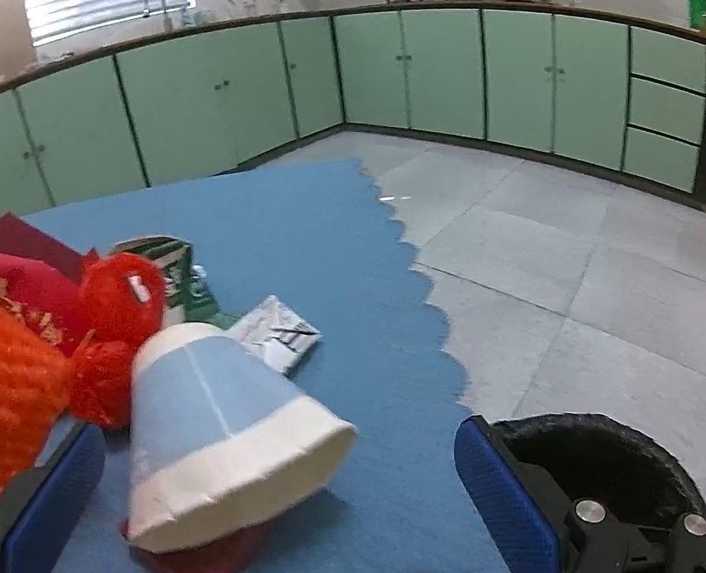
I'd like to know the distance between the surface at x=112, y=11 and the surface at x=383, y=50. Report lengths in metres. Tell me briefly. ~1.49 m
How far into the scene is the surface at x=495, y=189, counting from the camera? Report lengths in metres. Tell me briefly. Roughly 1.72 m.
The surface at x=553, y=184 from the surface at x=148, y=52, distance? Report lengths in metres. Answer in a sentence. I'd say 1.82 m.
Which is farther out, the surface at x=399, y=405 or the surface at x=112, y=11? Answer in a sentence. The surface at x=112, y=11 is deeper.
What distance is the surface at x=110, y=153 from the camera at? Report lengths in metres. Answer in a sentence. The surface at x=110, y=153 sits about 1.53 m away.
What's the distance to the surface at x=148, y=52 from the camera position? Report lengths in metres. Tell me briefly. Approximately 1.49 m.
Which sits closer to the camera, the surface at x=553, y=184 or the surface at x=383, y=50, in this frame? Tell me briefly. The surface at x=553, y=184, by the look of it.
